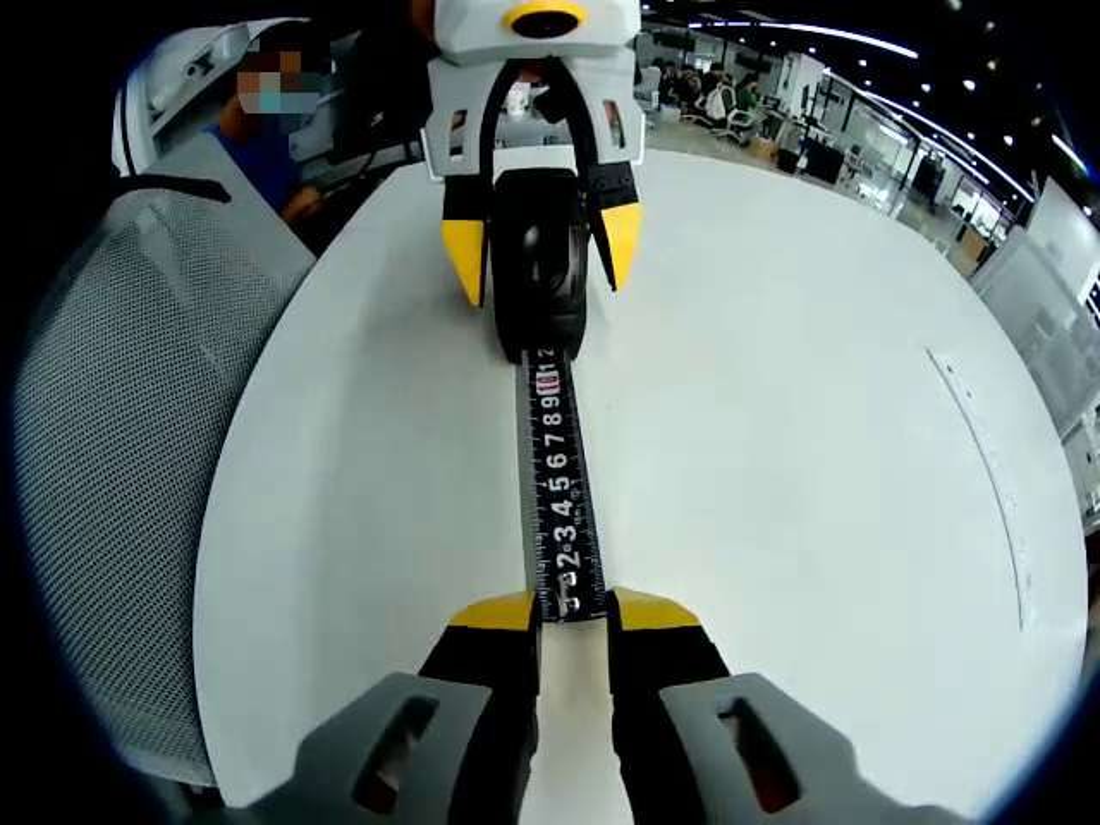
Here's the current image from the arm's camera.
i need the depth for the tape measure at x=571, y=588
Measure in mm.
approx. 118mm
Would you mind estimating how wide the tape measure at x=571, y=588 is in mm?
approx. 22mm
